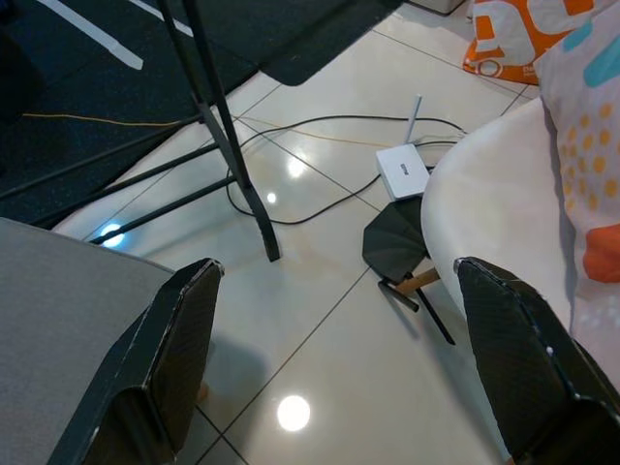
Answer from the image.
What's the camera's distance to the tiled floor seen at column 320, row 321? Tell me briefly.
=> 815 mm from the camera.
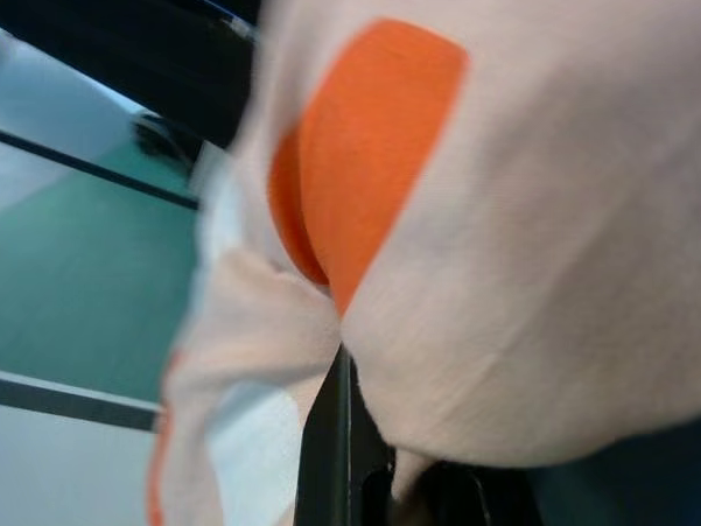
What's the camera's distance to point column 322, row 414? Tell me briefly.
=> 76 mm from the camera.
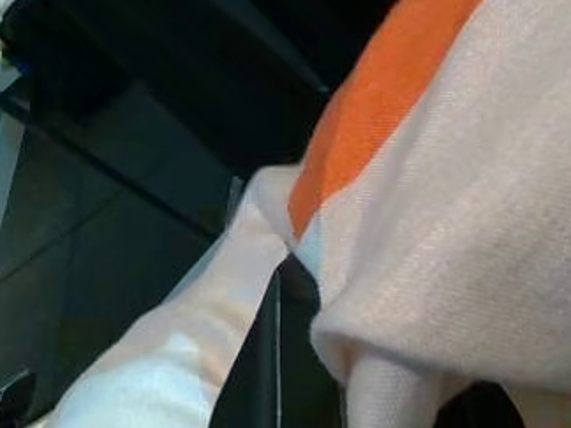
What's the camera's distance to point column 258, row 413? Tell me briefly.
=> 70 mm from the camera.
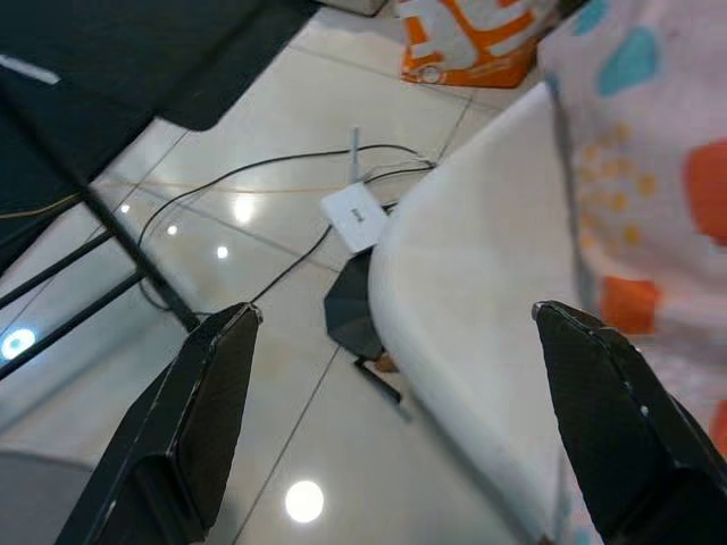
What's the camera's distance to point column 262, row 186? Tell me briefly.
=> 1012 mm from the camera.
